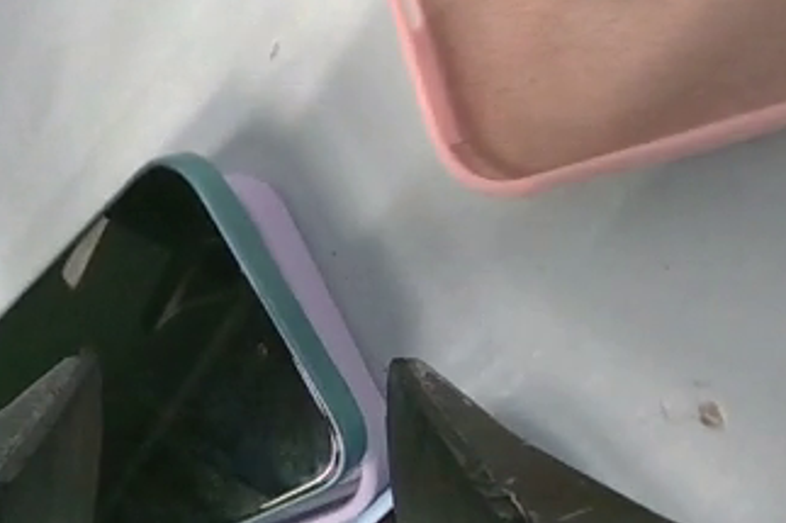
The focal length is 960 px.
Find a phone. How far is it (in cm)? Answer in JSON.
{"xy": [237, 431], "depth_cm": 19.1}
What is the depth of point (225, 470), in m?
0.196
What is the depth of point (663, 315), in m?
0.154
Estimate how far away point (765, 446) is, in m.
0.148
